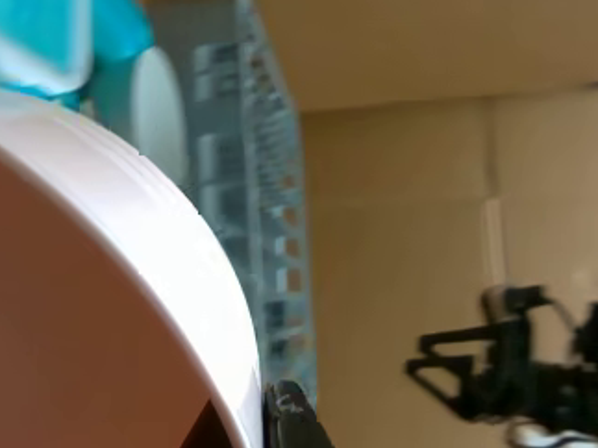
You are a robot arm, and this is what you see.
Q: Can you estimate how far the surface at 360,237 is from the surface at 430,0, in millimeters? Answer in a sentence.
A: The surface at 430,0 and the surface at 360,237 are 517 mm apart.
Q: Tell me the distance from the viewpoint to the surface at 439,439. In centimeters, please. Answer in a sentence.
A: The surface at 439,439 has a depth from the camera of 113.4 cm.
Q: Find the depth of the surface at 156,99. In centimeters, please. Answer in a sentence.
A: Relative to the camera, the surface at 156,99 sits at a depth of 52.3 cm.
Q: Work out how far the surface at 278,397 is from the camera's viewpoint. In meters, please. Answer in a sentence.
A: Relative to the camera, the surface at 278,397 sits at a depth of 0.085 m.
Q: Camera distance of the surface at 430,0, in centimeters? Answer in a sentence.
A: The surface at 430,0 is at a depth of 79.3 cm.
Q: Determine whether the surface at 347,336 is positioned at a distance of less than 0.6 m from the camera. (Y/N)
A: N
